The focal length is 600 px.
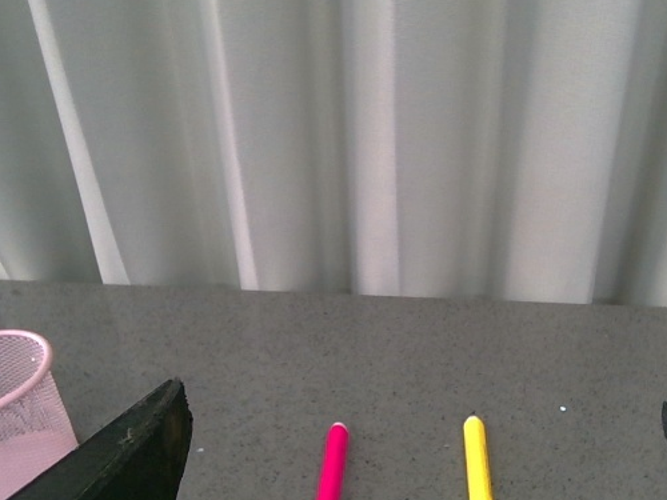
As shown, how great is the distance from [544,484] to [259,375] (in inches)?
9.89

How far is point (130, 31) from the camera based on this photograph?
0.578 meters

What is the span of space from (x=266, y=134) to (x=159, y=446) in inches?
20.63

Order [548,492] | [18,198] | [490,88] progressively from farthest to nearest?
[18,198]
[490,88]
[548,492]

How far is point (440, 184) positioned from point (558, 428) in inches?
11.39

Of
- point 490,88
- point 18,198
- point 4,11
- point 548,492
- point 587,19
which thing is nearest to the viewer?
point 548,492

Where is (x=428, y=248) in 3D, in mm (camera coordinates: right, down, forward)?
(101, -1, 628)

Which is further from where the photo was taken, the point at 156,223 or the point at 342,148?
the point at 156,223

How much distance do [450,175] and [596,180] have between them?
0.450 ft

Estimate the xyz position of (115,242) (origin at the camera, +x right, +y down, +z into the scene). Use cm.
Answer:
(-23.4, -1.0, 66.9)

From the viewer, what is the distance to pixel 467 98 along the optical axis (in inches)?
21.69

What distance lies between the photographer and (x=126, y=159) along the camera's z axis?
629mm

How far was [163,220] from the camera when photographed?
0.677m

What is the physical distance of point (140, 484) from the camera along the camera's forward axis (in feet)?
0.264

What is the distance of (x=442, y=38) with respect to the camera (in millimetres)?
515

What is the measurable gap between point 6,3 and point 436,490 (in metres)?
0.634

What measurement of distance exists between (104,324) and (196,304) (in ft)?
0.302

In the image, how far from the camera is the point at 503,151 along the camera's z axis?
1.890 ft

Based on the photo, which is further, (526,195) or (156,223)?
(156,223)

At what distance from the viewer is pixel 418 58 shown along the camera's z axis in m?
0.519

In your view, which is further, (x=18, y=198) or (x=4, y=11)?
(x=18, y=198)

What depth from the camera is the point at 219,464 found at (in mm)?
425

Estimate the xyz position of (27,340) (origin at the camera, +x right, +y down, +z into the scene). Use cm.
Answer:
(-19.7, 7.0, 40.1)
